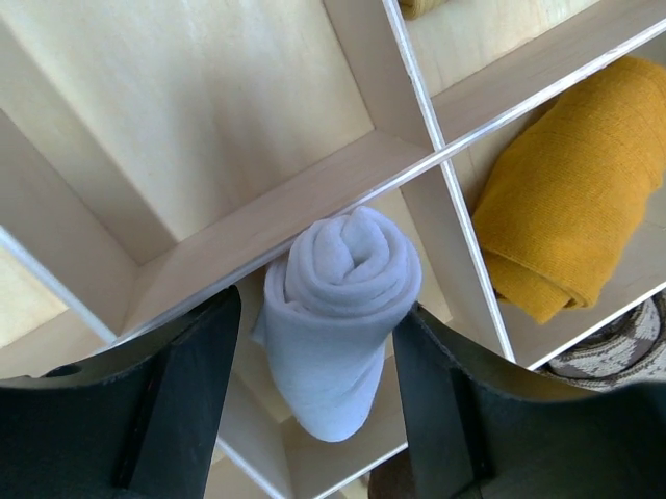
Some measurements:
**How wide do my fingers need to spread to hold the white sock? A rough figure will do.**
roughly 4 cm

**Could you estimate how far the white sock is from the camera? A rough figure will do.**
roughly 11 cm

